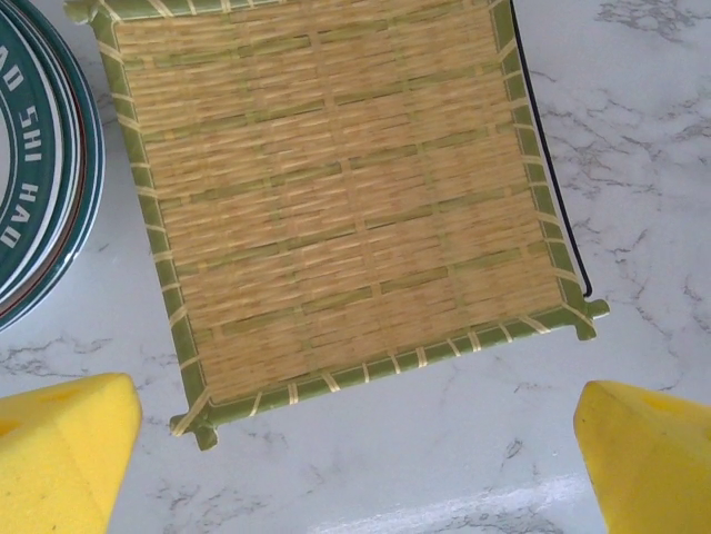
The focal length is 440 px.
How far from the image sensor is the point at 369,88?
0.233 meters

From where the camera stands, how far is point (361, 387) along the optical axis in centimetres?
25.0

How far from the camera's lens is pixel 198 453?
0.786 feet

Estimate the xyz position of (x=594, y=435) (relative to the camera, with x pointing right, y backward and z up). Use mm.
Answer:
(50, -89, -35)

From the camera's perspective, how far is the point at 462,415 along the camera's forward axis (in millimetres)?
257

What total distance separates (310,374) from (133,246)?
119 millimetres

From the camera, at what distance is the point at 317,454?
24.7 cm

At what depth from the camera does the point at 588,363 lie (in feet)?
0.875

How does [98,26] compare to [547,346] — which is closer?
[98,26]

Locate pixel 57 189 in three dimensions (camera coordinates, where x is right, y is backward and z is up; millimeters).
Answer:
(-133, -192, 34)

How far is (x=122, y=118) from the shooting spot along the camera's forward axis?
0.208 m

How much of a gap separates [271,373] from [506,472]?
157 mm

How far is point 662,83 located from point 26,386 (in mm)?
415

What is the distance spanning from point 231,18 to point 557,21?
0.194m

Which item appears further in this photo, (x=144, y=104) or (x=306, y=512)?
(x=306, y=512)

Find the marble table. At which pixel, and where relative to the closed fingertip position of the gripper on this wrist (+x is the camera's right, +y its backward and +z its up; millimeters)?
(633, 167), offset (175, -175, 91)

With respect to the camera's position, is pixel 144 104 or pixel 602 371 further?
pixel 602 371

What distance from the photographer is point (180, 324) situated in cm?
21.1
